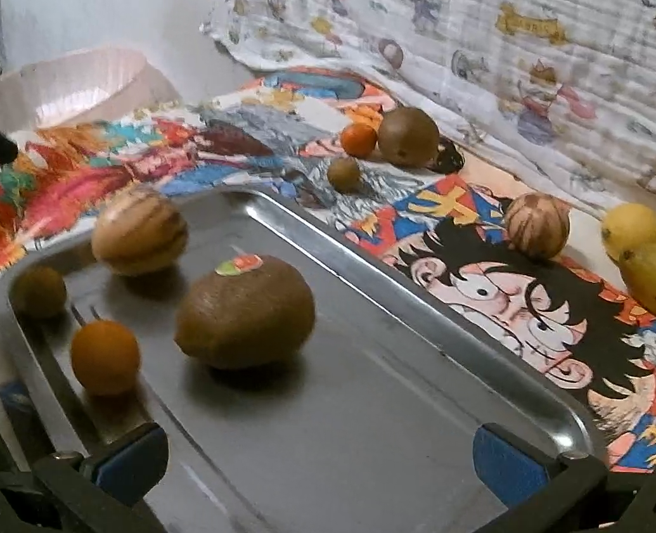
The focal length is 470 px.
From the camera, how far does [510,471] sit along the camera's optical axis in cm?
10.1

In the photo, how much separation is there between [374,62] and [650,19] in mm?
319

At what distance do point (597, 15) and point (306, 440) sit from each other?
1.332 feet

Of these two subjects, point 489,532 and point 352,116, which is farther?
point 352,116

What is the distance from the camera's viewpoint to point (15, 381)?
191mm

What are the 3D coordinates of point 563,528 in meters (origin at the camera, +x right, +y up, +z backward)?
(0.040, -0.043, -0.064)

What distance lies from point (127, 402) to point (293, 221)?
0.165m

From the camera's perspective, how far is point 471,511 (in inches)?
6.96

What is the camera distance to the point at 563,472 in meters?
0.080

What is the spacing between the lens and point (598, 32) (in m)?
0.330

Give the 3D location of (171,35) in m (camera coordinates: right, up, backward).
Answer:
(-0.320, 0.488, -0.869)

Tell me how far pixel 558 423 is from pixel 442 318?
0.281 ft

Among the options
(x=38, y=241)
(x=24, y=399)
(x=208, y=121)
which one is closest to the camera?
(x=24, y=399)

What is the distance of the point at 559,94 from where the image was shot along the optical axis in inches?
15.03

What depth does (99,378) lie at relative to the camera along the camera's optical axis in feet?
0.603

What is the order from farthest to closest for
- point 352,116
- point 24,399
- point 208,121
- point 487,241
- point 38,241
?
point 352,116 > point 208,121 > point 487,241 > point 38,241 > point 24,399

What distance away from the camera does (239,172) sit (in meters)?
0.376

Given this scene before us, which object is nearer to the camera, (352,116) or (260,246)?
(260,246)

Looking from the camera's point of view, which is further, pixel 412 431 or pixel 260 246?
pixel 260 246

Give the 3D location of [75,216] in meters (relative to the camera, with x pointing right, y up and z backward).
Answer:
(-0.186, 0.041, -0.314)

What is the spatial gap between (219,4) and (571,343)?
724 mm

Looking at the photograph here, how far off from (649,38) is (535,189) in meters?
0.189

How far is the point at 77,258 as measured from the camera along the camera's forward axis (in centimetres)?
26.5
